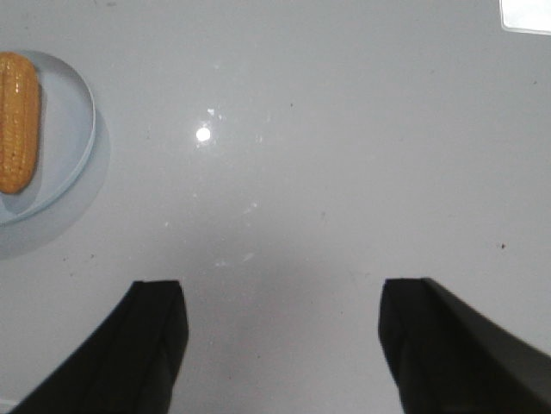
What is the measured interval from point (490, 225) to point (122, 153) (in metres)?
0.334

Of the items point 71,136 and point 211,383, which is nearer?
point 211,383

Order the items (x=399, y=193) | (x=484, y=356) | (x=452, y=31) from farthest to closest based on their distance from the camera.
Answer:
(x=452, y=31), (x=399, y=193), (x=484, y=356)

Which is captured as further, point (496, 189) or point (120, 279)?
point (496, 189)

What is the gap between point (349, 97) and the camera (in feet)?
1.368

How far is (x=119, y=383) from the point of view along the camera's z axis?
0.254 feet

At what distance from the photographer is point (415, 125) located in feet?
1.324

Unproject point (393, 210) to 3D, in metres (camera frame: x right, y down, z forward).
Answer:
(0.106, 0.012, 0.370)

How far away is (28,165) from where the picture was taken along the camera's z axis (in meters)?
0.375

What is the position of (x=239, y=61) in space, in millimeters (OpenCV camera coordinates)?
(-34, -139, 437)

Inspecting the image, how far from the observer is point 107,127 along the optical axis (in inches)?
16.12

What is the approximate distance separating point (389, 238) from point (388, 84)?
15.9 centimetres

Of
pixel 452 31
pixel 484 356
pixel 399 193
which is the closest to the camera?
pixel 484 356

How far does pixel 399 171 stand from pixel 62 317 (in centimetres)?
31.0

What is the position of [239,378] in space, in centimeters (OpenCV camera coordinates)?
(-2.5, 13.7, 32.2)

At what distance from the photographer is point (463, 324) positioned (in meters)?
0.087

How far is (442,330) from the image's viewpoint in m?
0.092

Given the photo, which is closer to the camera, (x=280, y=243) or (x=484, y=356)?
(x=484, y=356)

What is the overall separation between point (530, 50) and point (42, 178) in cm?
49.2

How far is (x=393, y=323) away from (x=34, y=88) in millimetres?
412

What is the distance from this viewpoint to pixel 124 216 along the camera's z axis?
373 millimetres

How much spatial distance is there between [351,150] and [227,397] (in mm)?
232

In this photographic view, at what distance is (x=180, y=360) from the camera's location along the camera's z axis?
0.347 feet
